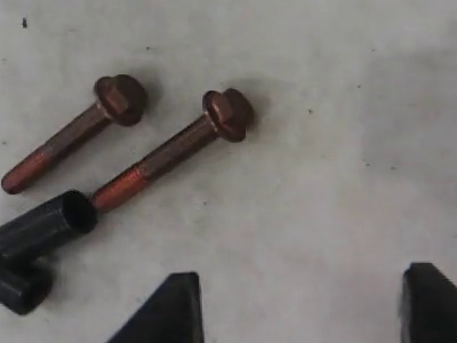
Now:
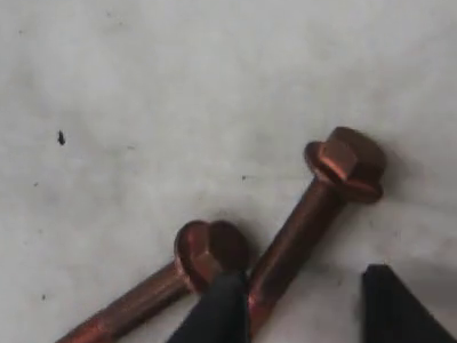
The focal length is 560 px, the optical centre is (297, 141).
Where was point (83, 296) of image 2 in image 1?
[32, 140]
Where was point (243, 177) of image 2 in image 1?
[147, 48]
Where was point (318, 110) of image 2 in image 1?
out of view
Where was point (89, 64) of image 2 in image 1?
out of view
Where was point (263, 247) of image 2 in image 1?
[158, 96]
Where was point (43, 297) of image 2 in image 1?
[3, 143]
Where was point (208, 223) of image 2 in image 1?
[120, 75]
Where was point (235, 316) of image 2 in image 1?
on the gripper
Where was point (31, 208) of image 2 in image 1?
out of view
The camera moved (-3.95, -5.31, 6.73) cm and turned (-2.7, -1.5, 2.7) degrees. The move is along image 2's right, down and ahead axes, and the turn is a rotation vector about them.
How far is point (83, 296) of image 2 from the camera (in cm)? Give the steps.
Same point in image 1: (32, 140)
Lens distortion: small
Corrected for the turn = (32, 140) rotated by (2.7, 1.5, -2.7) degrees = (49, 126)
Disparity in y = 126 - 296 = -170 px
Pixels from centre = 126 - 141 = -15 px
Depth = (focal length × move down - pixels from centre × move ahead) / disparity = (560 × (-5.31) - (-15) × 6.73) / (-170) = (-2973.6 - (-100.95)) / (-170) = -2872.65 / (-170) = 16.9 cm
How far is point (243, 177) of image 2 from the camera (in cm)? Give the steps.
Same point in image 1: (147, 48)
Lens distortion: small
Corrected for the turn = (147, 48) rotated by (2.7, 1.5, -2.7) degrees = (157, 28)
Disparity in y = 28 - 177 = -149 px
Pixels from centre = 28 - 141 = -113 px
Depth = (focal length × move down - pixels from centre × move ahead) / disparity = (560 × (-5.31) - (-113) × 6.73) / (-149) = (-2973.6 - (-760.49)) / (-149) = -2213.11 / (-149) = 14.9 cm
